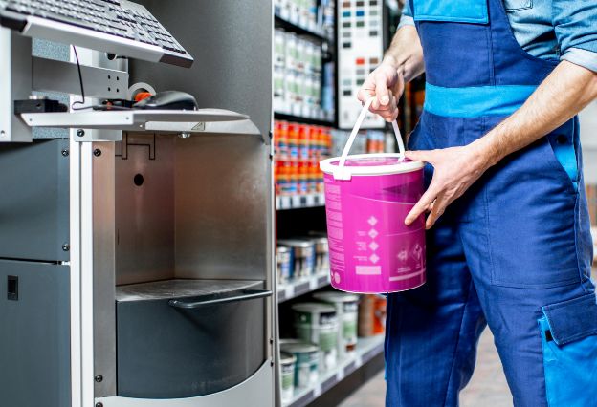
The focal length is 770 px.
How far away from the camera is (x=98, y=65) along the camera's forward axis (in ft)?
5.39

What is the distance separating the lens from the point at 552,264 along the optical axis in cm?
148

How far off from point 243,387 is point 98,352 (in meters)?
0.42

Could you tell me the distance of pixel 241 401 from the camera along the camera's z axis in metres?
1.86

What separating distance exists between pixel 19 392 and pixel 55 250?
0.34 m

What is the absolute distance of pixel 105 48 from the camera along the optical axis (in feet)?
4.34

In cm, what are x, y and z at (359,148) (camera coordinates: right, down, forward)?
(32, -29, 411)

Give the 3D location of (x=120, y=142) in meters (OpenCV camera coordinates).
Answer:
(-0.44, -0.15, 1.89)

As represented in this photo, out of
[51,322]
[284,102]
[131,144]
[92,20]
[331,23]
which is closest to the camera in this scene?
[92,20]

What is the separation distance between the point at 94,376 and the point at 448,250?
2.59 feet

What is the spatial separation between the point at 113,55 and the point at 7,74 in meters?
0.37

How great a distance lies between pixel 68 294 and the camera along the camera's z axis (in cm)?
156

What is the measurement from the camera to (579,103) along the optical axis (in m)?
1.44

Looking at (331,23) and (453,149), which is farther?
(331,23)

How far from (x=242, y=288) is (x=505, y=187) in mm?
692

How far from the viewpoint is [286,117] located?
159 inches

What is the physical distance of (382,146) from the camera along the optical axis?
4398 millimetres

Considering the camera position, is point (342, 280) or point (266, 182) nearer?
point (342, 280)

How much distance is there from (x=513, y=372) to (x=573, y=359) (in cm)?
13

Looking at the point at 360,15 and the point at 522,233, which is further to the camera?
the point at 360,15

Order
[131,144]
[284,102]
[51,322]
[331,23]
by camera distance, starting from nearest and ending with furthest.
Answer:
1. [51,322]
2. [131,144]
3. [284,102]
4. [331,23]

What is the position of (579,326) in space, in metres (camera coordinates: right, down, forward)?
(0.53, 0.23, 1.46)

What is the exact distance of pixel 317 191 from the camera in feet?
11.9
